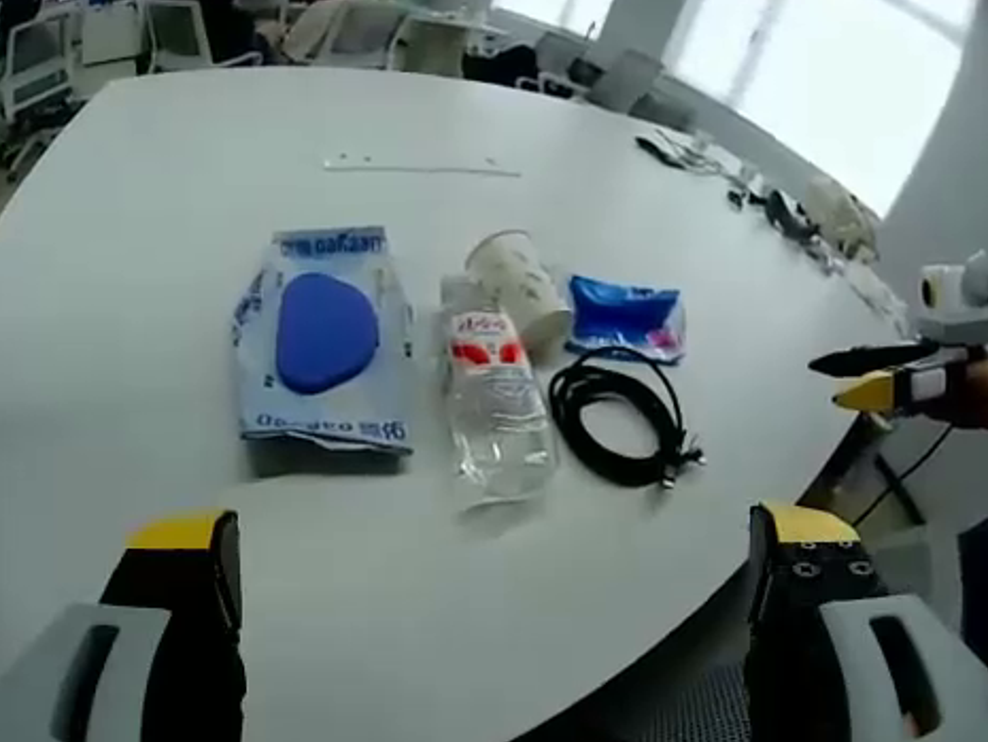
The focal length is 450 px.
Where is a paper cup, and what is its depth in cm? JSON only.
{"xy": [504, 262], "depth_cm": 34.8}
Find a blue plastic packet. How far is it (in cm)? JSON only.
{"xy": [640, 319], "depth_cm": 42.5}
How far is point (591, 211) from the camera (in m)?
0.632
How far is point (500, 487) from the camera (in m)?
0.257
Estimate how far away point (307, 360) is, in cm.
28.4
